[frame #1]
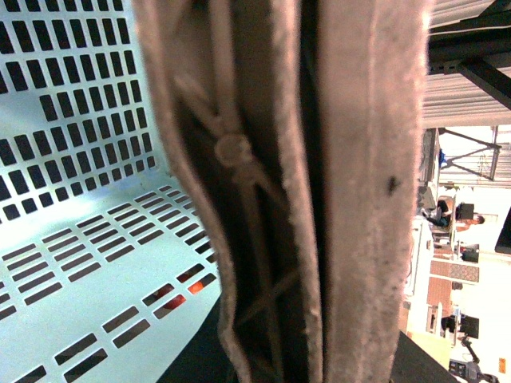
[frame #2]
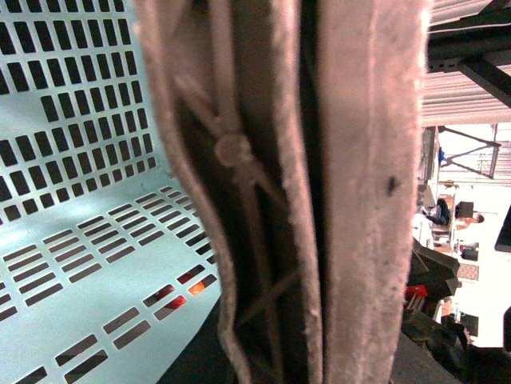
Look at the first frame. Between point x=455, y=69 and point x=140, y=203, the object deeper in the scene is point x=455, y=69.
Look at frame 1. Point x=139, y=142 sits thirty centimetres from the camera.
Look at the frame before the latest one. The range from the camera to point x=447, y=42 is sixty-six centimetres.
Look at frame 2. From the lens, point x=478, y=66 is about sixty-one centimetres away.
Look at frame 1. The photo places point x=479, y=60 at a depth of sixty-three centimetres.
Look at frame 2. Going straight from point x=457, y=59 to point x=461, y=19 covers eight centimetres.
